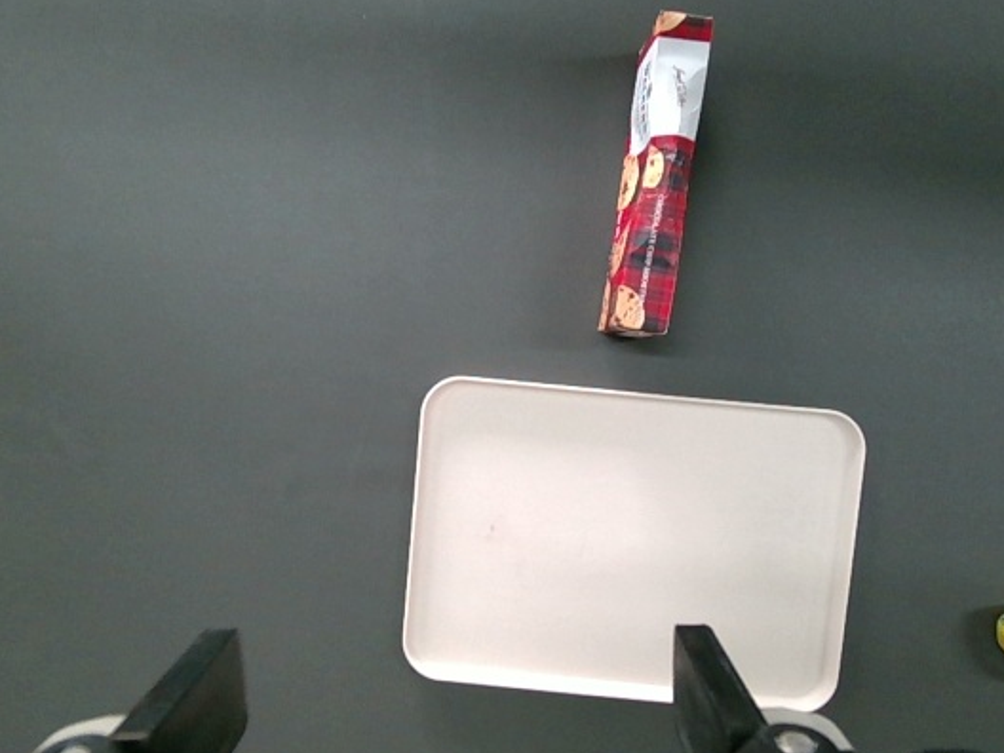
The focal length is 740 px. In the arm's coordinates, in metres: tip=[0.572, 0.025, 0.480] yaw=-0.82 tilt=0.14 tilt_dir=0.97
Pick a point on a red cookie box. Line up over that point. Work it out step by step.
Red cookie box: pixel (658, 177)
Where the gripper would land: (507, 441)
Error right in the image: about 0.113 m
Error up in the image: about 0.196 m
Image right, in the arm's axes = (cos(yaw), sin(yaw)) = (cos(-0.82), sin(-0.82)) = (0.682, -0.731)
Image up, in the arm's axes = (-sin(yaw), cos(yaw)) = (0.731, 0.682)
Move = error right * image right + error up * image up = 0.113 * (0.682, -0.731) + 0.196 * (0.731, 0.682) = (0.220, 0.051) m
New position = tip + move = (0.572, 0.025) + (0.220, 0.051) = (0.792, 0.076) m
Distance to move = sqrt(0.220^2 + 0.051^2) = 0.226 m
Lined up before moving (within 0.02 m)? 0.226 >= 0.02, so no
